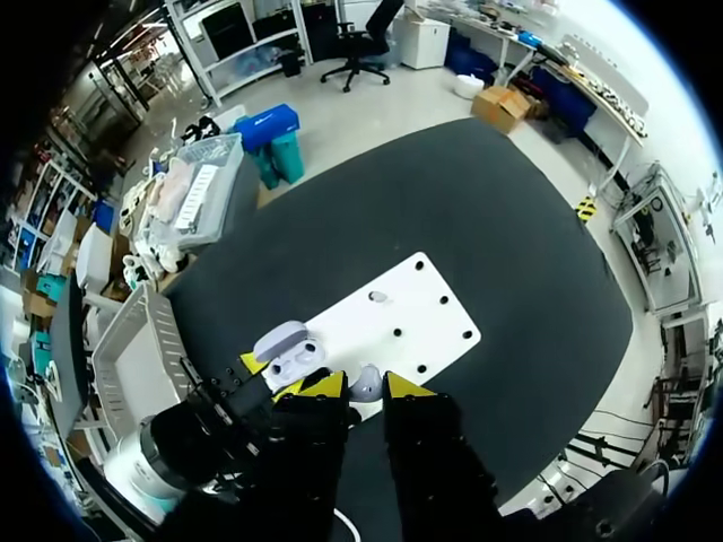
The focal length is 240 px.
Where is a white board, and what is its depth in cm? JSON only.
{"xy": [355, 330], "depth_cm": 32.2}
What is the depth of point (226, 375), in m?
0.171
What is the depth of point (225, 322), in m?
0.343
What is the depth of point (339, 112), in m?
1.532
